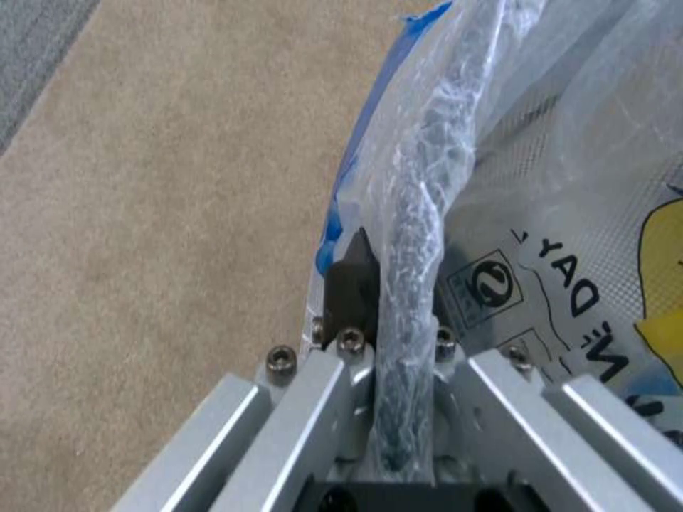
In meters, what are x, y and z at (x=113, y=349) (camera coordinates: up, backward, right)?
(-0.078, -0.384, -0.255)

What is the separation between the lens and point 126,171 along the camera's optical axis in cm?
45.4

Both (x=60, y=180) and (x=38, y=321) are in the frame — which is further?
(x=60, y=180)

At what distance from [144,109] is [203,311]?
0.252 meters

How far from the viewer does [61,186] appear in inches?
17.79

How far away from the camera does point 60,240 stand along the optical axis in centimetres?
42.6

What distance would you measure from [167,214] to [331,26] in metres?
0.337

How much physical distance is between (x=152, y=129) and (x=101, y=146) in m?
0.071

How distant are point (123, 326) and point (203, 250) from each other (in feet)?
0.353

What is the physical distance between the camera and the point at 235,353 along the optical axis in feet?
1.281

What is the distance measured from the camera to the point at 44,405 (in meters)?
0.367

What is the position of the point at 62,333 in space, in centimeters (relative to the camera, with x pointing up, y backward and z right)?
(-6.5, -39.1, -31.9)

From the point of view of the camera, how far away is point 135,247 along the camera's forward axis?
16.56 inches

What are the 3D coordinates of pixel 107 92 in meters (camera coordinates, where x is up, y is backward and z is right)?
(0.181, -0.500, -0.340)

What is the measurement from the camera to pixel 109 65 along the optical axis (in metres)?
0.516

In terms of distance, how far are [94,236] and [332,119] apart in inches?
12.97

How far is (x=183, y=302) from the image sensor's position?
1.323 feet

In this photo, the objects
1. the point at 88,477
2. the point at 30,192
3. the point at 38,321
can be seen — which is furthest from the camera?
the point at 30,192

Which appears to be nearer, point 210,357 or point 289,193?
point 210,357

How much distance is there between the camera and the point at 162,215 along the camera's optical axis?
17.08 inches

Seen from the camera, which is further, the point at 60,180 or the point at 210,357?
the point at 60,180

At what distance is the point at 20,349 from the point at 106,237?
12.6cm

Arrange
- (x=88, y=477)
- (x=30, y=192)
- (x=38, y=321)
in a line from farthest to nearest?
(x=30, y=192), (x=38, y=321), (x=88, y=477)
